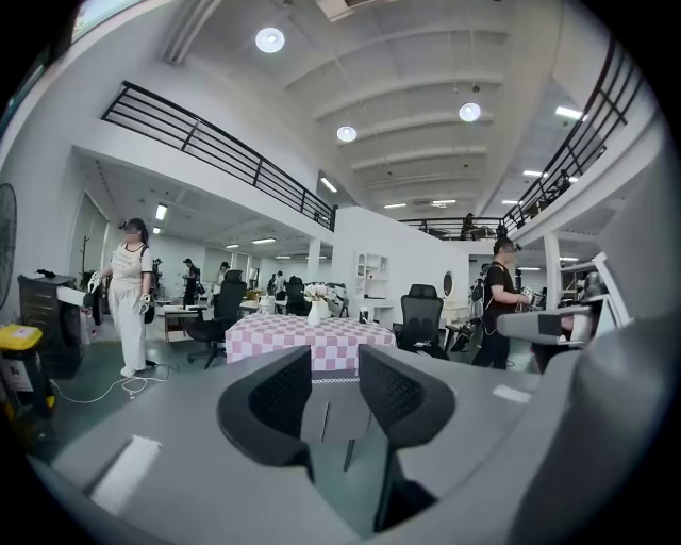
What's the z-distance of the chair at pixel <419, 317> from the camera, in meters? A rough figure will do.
Approximately 1.79 m.
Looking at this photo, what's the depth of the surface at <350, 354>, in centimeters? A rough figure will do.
Approximately 103 cm.
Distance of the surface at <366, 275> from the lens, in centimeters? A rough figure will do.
Approximately 410 cm.
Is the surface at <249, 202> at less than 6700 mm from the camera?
Yes.
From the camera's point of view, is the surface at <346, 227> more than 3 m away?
Yes.
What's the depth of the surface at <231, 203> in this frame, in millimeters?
Approximately 2493 mm.
